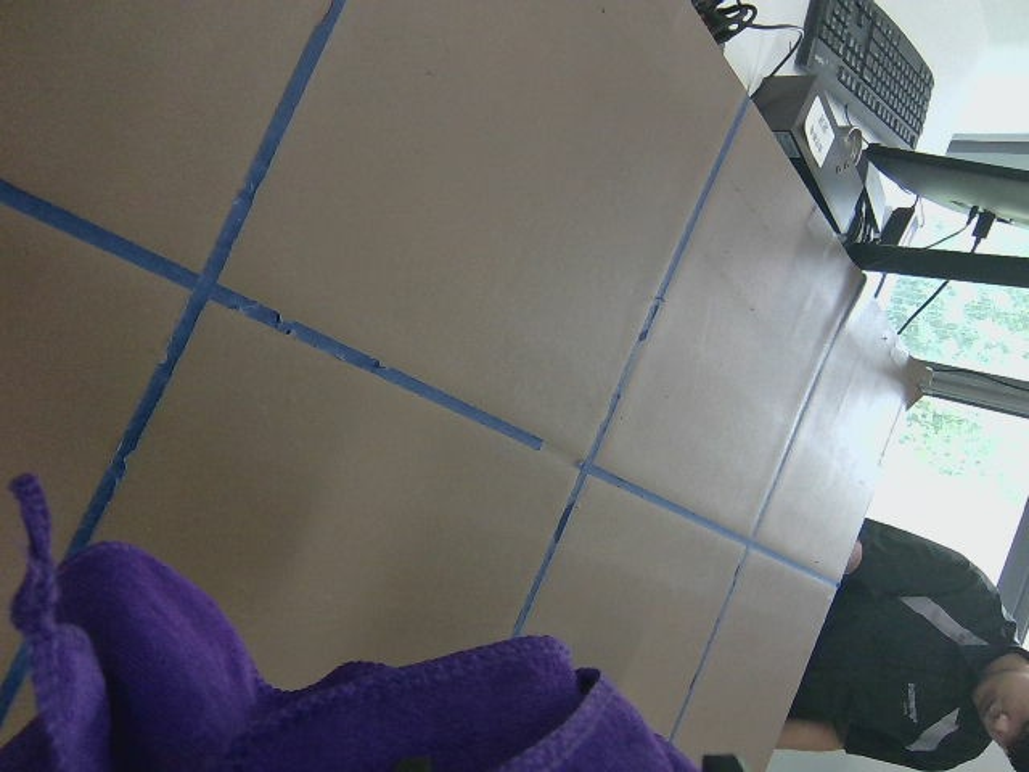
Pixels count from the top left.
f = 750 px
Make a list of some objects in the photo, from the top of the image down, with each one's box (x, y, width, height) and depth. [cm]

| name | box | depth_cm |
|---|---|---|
| black keyboard | [797, 0, 137, 148] | 106.7 |
| black monitor | [846, 145, 183, 143] | 86.8 |

